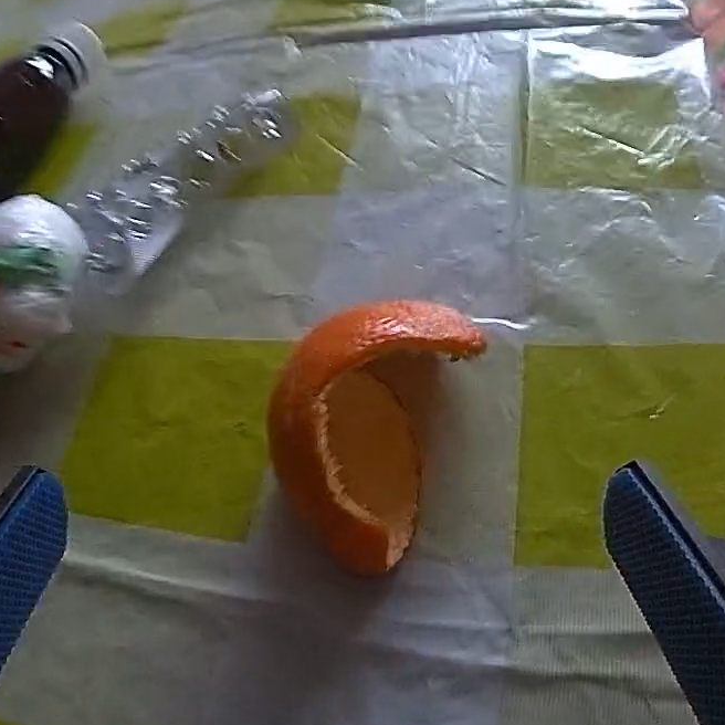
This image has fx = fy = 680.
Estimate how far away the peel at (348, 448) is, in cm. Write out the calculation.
Real size ≈ 4.9 cm
Edge pixels: (315, 537), (405, 299)
Size in the image = √((405 − 315)² + (537 − 299)²) = 254 px
Distance = focal length × real size ÷ size in the image = 680 × 4.9 ÷ 254 = 13.1 cm
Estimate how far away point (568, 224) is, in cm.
17.7
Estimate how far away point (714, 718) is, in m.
0.062
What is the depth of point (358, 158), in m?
0.214
